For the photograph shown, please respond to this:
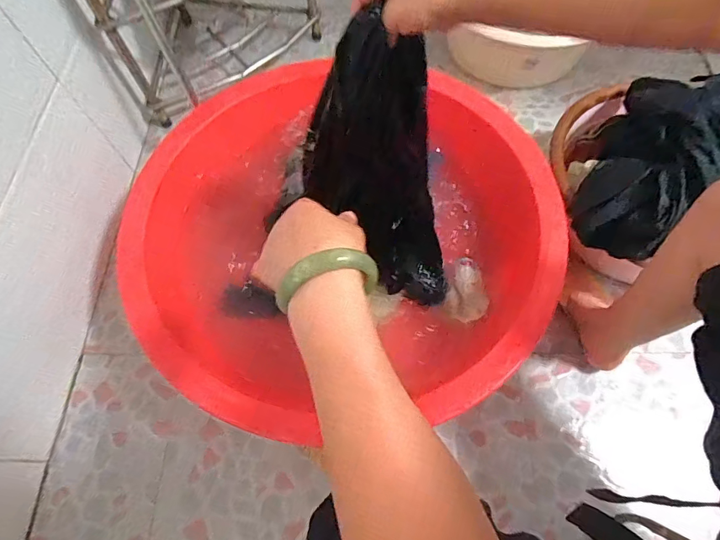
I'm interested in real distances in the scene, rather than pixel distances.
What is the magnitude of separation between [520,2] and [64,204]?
85.9 centimetres

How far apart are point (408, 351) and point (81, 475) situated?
55.6 cm

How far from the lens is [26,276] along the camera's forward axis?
74.6cm

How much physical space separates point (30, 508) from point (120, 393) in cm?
19.6

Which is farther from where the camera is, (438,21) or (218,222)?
(218,222)

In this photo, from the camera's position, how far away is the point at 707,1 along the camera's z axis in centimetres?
27.9

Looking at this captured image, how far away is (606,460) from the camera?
0.643m

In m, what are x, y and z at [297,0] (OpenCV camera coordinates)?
(-0.161, -0.691, 1.053)

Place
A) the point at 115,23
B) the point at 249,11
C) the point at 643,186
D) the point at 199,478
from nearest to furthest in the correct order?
the point at 643,186 → the point at 199,478 → the point at 115,23 → the point at 249,11

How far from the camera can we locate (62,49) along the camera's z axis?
2.440ft

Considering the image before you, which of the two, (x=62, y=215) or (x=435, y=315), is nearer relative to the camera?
(x=435, y=315)

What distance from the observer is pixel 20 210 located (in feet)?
2.469

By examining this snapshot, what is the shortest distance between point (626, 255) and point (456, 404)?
34.7 cm

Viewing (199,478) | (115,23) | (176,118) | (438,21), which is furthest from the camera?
(176,118)

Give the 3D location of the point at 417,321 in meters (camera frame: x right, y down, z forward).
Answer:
(0.098, 0.088, 0.697)

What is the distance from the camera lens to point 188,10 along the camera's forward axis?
1055 millimetres

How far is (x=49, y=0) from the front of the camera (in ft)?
2.310

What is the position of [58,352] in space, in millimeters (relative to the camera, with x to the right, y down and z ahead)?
(-549, 151, 750)

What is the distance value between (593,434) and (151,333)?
0.697 meters

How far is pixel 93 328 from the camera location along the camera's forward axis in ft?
2.468

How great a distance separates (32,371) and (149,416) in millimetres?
218

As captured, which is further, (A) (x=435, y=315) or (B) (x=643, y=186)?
(A) (x=435, y=315)

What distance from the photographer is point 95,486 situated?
2.123 feet
